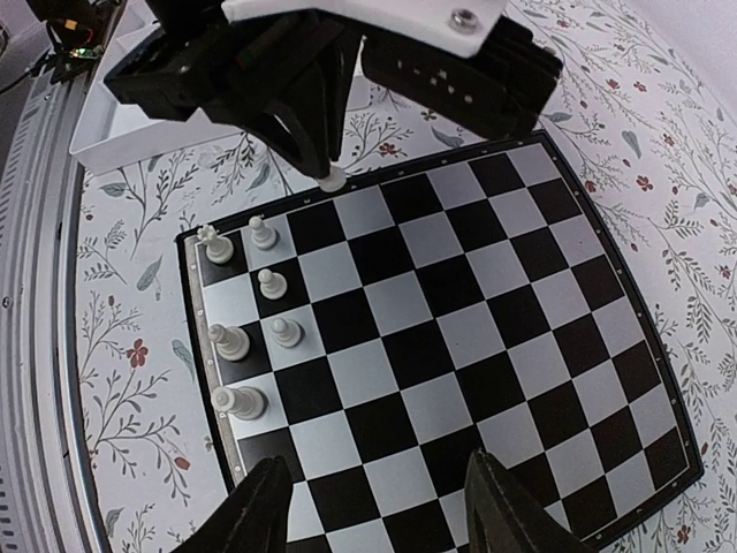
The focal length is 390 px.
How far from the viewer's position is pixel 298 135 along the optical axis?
149 millimetres

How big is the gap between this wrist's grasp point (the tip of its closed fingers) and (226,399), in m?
0.10

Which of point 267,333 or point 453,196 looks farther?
point 453,196

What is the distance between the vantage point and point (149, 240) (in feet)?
0.86

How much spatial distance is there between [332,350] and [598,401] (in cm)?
15.9

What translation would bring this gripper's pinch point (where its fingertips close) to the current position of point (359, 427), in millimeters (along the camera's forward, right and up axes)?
(104, -7, -29)

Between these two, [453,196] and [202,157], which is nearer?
[453,196]

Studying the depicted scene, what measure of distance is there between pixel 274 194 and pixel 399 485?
0.21m

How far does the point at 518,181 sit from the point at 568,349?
0.385 ft

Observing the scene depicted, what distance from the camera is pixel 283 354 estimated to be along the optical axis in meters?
0.21

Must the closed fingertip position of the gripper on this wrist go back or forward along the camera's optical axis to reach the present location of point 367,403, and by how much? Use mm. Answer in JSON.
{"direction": "forward", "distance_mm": 108}

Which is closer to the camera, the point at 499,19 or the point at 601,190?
the point at 499,19

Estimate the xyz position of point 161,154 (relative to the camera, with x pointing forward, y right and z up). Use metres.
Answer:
(0.292, -0.178, 0.101)

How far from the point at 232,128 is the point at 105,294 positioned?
0.535 ft

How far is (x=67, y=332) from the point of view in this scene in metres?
0.24

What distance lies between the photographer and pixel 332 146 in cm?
18.1

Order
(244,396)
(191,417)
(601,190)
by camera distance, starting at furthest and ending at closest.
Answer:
(601,190), (191,417), (244,396)

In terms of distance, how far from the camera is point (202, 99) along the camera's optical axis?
95 mm

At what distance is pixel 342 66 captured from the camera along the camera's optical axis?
139 millimetres

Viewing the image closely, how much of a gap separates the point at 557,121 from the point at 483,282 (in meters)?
0.18

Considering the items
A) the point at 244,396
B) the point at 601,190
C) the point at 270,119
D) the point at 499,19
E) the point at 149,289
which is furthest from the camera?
the point at 601,190

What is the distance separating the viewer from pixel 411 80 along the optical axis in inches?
3.80

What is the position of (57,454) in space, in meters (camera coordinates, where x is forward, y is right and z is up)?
(0.201, -0.229, -0.132)

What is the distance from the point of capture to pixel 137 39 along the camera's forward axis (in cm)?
33.5

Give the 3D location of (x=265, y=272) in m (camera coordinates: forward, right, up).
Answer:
(0.208, -0.057, 0.001)

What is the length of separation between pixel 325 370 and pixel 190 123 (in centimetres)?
21.4

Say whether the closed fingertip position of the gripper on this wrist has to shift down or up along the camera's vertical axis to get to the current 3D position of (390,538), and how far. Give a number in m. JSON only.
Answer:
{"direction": "down", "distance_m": 0.087}
